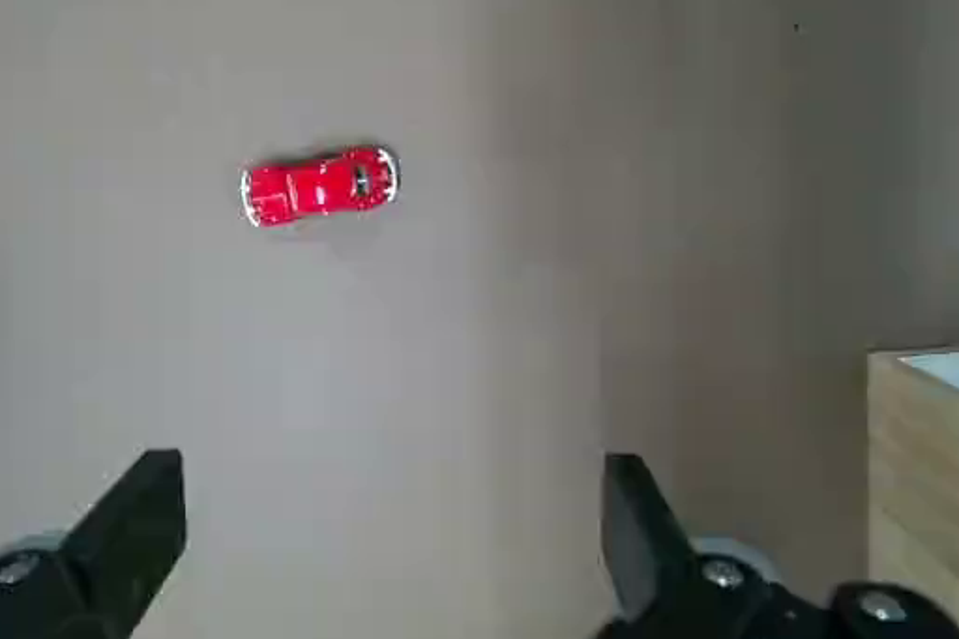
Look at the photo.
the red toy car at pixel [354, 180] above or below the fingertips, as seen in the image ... Above.
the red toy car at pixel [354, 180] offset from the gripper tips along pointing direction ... 384mm.
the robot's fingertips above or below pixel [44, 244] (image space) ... Below.
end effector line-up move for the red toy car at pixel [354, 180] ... 58mm left, then 38mm up.
